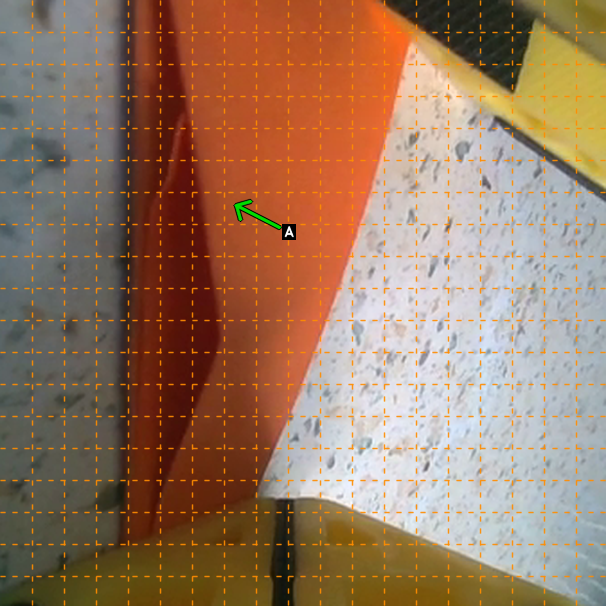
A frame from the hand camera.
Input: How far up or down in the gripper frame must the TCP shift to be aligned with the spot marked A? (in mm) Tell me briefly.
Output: 46 millimetres up relative to the gripper axis.
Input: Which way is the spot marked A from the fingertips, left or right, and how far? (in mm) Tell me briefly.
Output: Best guess: 5 millimetres left.
